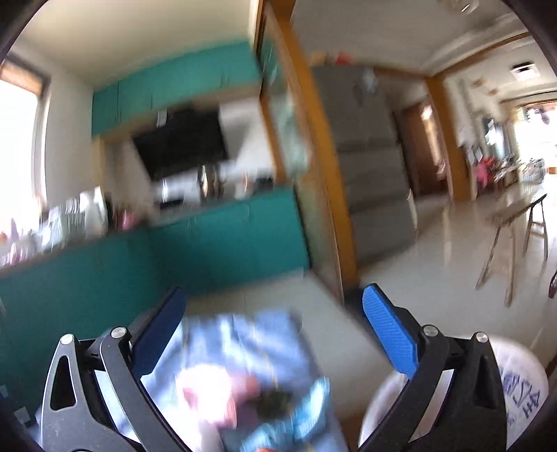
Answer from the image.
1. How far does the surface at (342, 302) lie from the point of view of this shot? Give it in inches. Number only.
46.1
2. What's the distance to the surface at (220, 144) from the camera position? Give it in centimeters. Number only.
188.8
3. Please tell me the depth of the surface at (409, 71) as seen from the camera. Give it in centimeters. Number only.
235.9
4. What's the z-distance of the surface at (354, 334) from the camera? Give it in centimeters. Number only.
89.0
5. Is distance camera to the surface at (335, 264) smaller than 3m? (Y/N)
Y
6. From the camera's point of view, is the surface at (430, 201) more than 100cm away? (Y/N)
Y
